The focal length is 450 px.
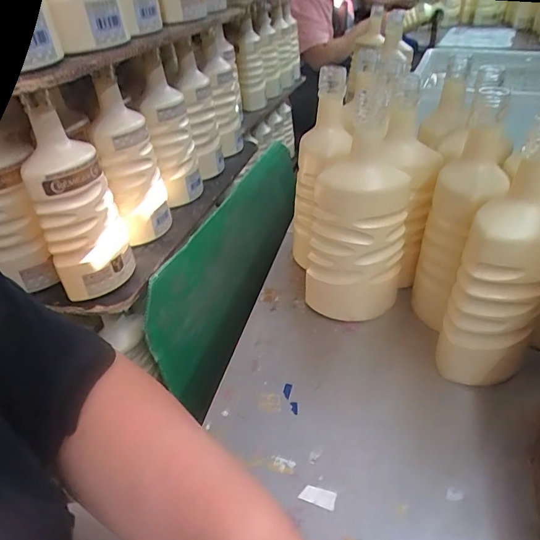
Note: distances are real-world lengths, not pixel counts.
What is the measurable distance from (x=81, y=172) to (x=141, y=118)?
0.476ft

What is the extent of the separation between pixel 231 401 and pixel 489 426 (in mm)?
244

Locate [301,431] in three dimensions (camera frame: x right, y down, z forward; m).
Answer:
(0.029, 0.149, 0.412)

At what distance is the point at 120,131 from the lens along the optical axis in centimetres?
56.4

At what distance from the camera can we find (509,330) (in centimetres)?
40.5

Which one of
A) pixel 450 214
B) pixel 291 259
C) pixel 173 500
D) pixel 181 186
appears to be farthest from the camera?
pixel 181 186

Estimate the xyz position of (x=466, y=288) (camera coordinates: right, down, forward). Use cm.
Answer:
(17.5, 1.7, 39.6)

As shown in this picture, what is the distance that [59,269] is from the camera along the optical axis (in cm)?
53.2

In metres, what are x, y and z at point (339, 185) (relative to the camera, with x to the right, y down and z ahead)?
(0.069, -0.084, 0.446)

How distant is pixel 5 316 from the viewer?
25.2 centimetres

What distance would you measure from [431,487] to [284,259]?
362 millimetres

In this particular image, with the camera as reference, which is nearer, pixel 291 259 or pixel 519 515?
pixel 519 515

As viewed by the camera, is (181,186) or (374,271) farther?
(181,186)

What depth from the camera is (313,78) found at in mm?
1151

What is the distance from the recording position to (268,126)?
3.815ft

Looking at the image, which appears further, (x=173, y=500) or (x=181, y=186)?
(x=181, y=186)

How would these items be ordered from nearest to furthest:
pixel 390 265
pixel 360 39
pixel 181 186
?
pixel 390 265, pixel 181 186, pixel 360 39

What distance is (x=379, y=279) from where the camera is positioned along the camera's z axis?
497 millimetres

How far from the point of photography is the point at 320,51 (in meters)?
1.05

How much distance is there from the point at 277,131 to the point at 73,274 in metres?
0.81

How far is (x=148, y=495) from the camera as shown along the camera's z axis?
0.25m

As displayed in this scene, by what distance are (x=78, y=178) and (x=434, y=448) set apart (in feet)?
1.48

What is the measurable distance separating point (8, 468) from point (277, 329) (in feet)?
1.08
